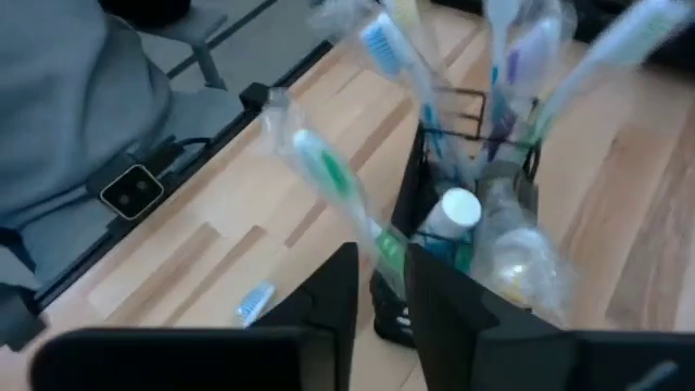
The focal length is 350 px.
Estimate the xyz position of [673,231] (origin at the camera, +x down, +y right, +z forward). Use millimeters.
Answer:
(27, 251, 268)

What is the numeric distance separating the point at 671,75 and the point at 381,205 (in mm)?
326

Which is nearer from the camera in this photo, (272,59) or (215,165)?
(215,165)

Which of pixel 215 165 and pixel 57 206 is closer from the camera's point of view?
pixel 215 165

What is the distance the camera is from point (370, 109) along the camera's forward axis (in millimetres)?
379

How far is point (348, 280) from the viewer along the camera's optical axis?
0.078 meters

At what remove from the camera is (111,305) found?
29.4 cm

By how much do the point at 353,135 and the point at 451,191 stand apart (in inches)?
7.31

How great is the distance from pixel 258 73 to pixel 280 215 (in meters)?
1.551

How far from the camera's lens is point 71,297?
0.996ft

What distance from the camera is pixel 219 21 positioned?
0.655 meters

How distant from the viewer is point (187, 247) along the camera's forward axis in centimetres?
31.6

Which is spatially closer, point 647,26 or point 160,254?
point 647,26

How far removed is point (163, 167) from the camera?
1.106 feet

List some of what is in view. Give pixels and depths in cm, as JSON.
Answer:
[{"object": "white cap", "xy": [458, 210], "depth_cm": 18.8}]

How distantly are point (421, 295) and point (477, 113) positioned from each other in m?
0.317

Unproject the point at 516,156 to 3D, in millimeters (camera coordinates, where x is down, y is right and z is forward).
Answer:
(-24, 102, 213)

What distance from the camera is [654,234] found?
269 mm
